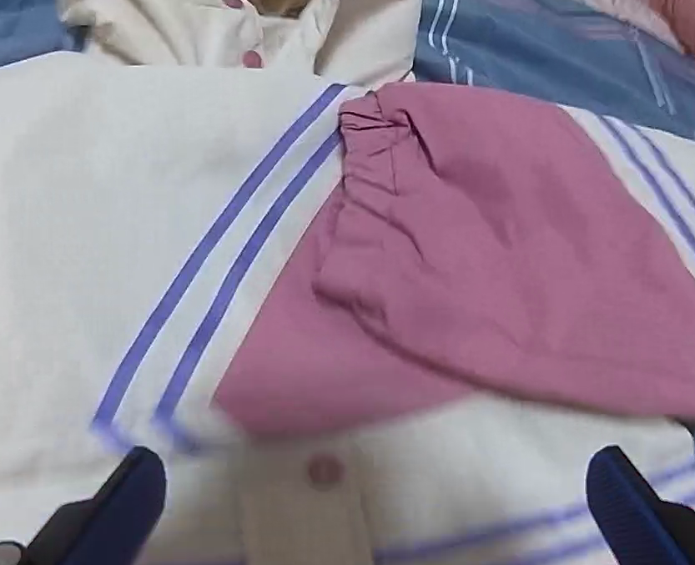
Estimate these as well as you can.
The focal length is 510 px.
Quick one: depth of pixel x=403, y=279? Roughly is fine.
About 23 cm from the camera.
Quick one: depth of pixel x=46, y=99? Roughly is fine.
About 25 cm from the camera.
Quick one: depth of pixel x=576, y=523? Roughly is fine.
About 23 cm from the camera.
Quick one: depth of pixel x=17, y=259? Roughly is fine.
About 21 cm from the camera.
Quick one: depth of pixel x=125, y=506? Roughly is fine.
About 9 cm from the camera.
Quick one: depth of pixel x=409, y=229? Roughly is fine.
About 24 cm from the camera.
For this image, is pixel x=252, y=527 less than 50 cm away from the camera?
yes
